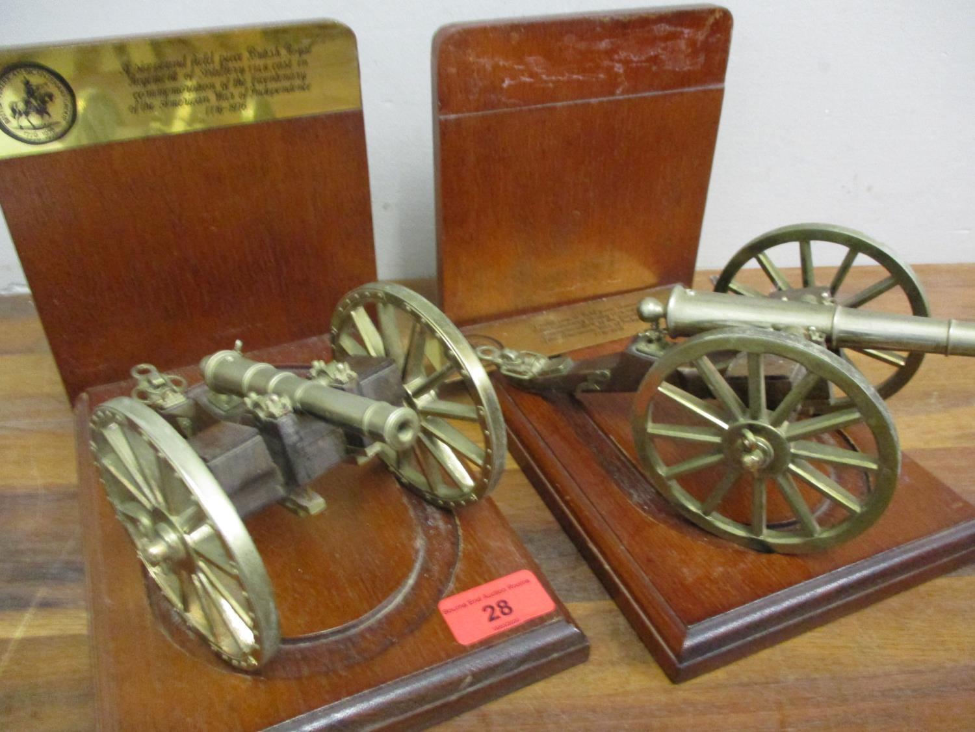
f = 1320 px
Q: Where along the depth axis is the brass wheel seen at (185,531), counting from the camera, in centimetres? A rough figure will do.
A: Looks like 32 cm.
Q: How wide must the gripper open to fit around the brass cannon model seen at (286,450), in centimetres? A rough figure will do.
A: 10 cm or so.
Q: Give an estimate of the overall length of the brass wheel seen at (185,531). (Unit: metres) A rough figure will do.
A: It measures roughly 0.07 m.
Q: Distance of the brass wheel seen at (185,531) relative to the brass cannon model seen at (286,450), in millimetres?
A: I'd say 36 mm.
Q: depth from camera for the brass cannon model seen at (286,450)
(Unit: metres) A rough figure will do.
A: Maybe 0.34 m.
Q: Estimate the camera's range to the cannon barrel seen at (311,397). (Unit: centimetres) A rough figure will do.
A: That's 34 cm.
